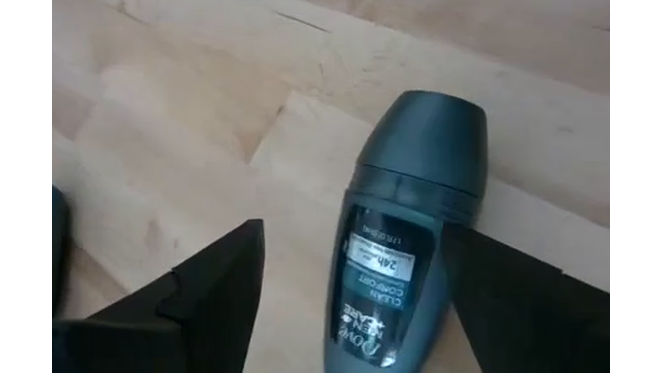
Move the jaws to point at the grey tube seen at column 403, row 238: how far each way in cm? Right 1.6 centimeters / down 0.7 centimeters.
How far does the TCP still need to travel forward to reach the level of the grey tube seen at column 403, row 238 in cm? 1.1 centimeters.
